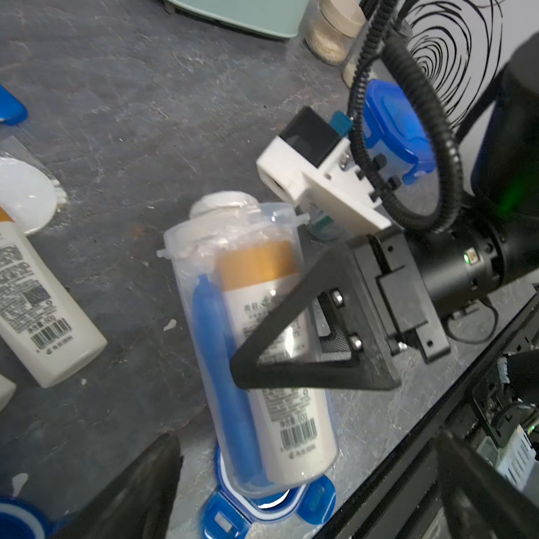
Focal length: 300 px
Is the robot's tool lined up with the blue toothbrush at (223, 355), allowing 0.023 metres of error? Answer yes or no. no
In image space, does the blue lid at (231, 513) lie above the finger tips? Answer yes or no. no
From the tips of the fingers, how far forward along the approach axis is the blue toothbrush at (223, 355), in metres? 0.060 metres
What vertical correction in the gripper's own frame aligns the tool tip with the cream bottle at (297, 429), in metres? down: 0.049 metres
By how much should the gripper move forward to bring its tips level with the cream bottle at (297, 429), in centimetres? 4.1 centimetres
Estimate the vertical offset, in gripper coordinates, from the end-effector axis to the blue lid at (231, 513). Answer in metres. down: 0.147 metres
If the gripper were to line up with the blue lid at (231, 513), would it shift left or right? left
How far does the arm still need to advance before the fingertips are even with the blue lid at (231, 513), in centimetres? 5.5 centimetres
